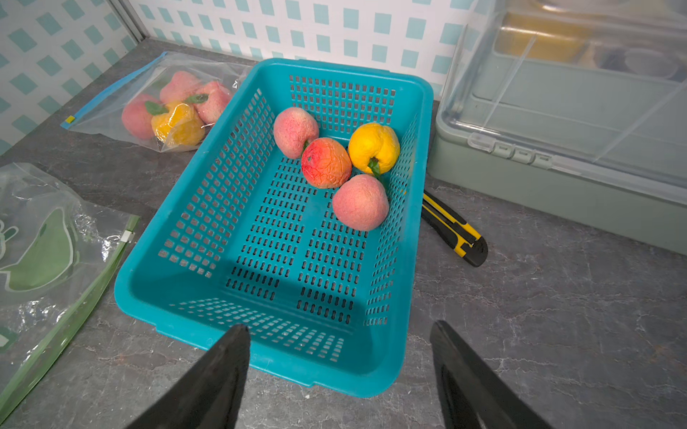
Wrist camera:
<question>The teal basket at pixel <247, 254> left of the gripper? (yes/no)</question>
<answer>yes</answer>
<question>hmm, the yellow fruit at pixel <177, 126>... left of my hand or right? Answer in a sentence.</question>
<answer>Relative to the gripper, the yellow fruit at pixel <177, 126> is on the left.</answer>
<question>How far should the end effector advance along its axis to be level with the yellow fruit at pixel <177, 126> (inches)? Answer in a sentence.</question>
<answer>The forward offset of the yellow fruit at pixel <177, 126> from the gripper's fingertips along the tool axis is 12.4 inches.</answer>
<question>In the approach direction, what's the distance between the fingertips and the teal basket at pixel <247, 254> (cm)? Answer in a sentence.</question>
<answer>Along the gripper's pointing direction, the teal basket at pixel <247, 254> lies ahead of the fingertips by 21.0 centimetres.</answer>
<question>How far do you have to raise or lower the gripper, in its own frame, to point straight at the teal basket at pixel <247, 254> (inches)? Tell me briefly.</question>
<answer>It's 4.6 inches down in the gripper's frame.</answer>
